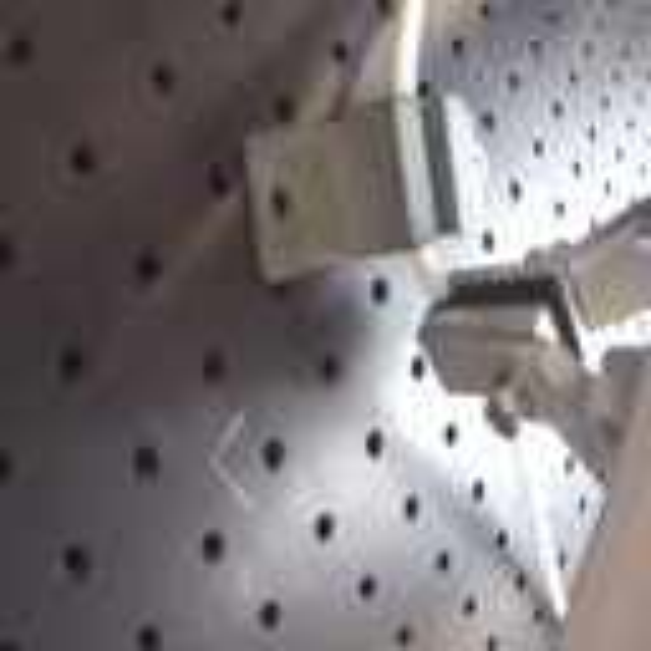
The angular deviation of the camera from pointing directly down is 35°.
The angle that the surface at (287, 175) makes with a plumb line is 90°.
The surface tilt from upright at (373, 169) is 1°.
